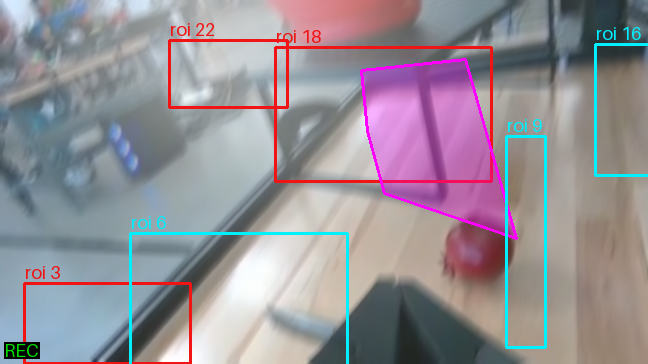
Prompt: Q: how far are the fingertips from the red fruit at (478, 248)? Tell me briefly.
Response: The separation between the fingertips and the red fruit at (478, 248) measures 8 inches.

